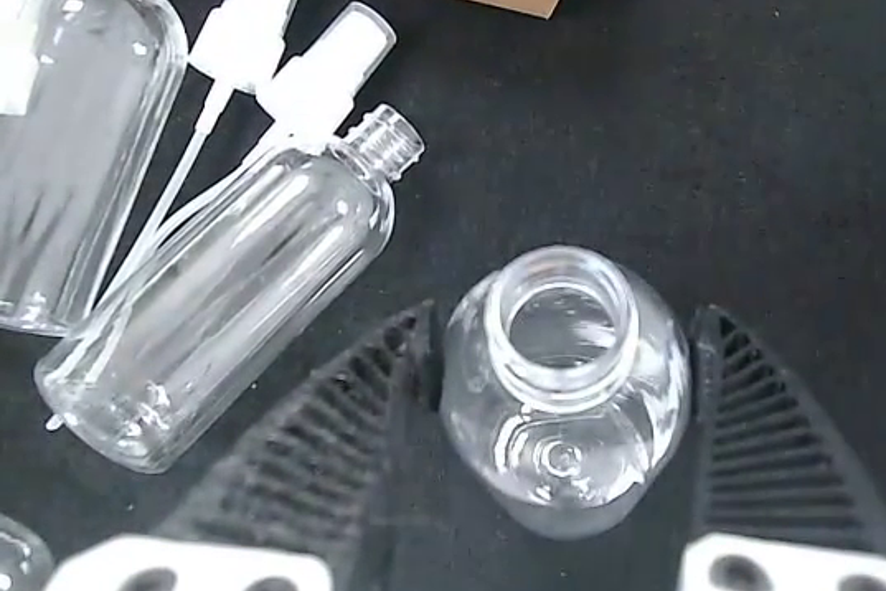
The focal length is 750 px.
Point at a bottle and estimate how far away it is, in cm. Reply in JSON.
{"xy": [174, 342], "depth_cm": 19.3}
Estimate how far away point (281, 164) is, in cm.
20.8
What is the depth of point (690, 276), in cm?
24.1
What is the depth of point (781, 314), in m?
0.243
